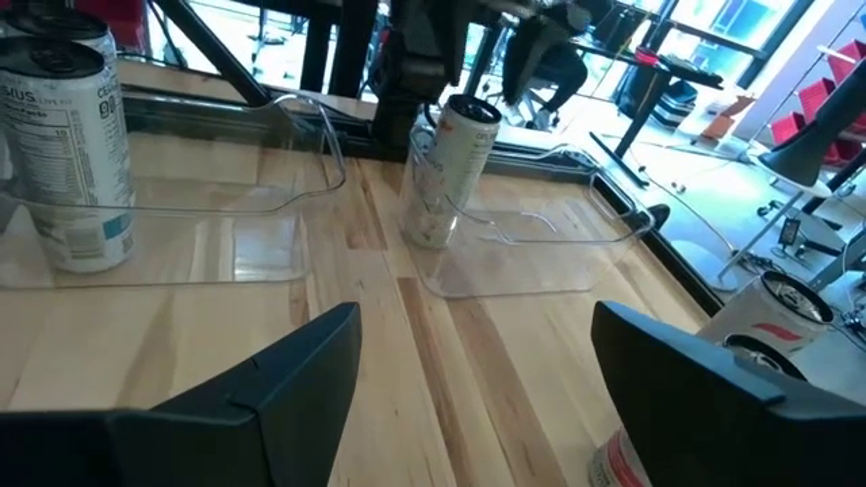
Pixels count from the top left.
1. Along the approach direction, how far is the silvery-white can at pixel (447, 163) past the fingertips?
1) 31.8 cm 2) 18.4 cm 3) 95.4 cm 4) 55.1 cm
1
